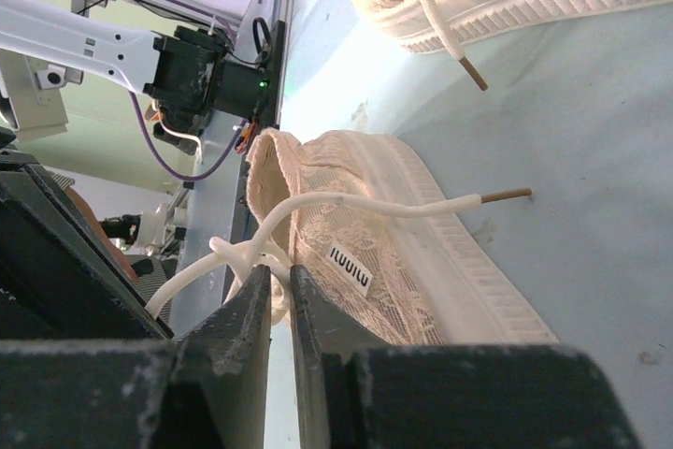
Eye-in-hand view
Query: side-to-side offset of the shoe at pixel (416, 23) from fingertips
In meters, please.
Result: right by 0.068 m
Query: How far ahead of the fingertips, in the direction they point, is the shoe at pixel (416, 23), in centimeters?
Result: 12.2 cm
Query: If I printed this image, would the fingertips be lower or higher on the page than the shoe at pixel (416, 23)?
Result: lower
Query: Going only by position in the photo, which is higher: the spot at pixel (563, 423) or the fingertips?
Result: the fingertips
